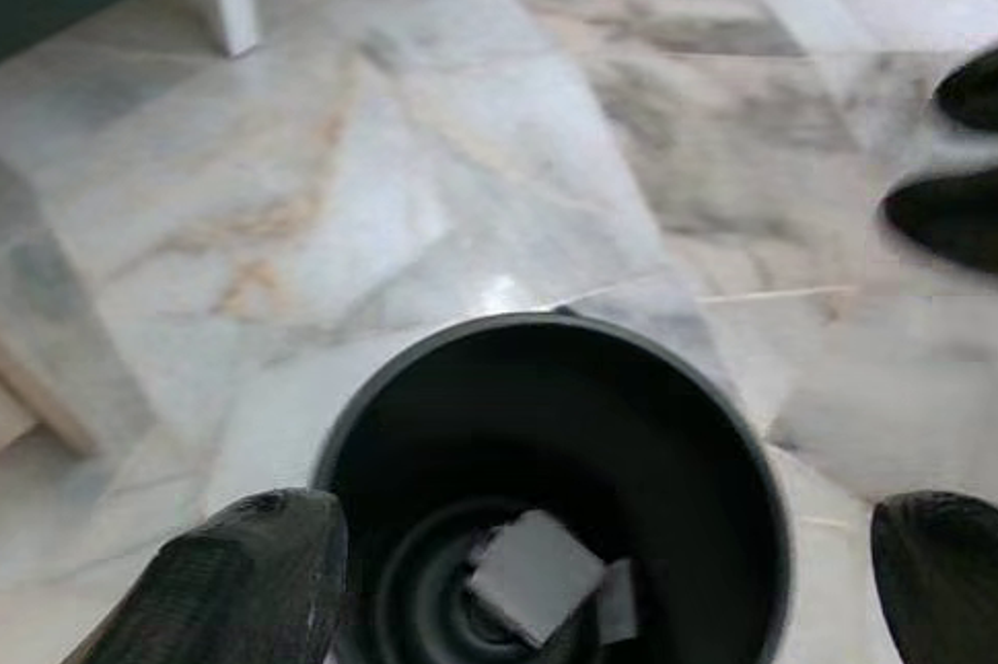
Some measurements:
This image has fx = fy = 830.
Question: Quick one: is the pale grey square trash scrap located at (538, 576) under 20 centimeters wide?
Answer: Yes

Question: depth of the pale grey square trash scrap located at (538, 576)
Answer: 752 millimeters

